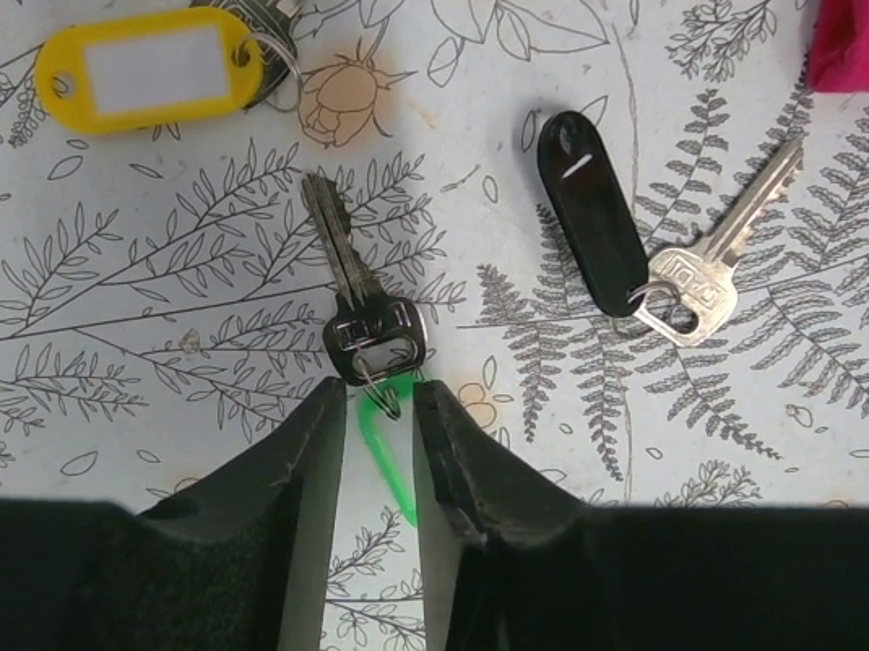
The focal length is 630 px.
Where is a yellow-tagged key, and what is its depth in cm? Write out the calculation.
Pixel: (182, 64)
Endpoints: (38, 88), (258, 53)
Size in the image = sqrt((258 - 38)^2 + (88 - 53)^2) = 223 px
Physical size ≈ 4.8 cm
Depth = focal length * physical size / size in the image = 630 * 4.8 / 223 = 13.6 cm
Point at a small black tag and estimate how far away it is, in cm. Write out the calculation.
Pixel: (575, 169)
Endpoints: (553, 116), (632, 310)
Size in the image = sqrt((632 - 553)^2 + (310 - 116)^2) = 209 px
Physical size ≈ 4.8 cm
Depth = focal length * physical size / size in the image = 630 * 4.8 / 209 = 14.5 cm
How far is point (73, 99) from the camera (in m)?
0.14
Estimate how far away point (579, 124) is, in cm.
13.6
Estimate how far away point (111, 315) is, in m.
0.15
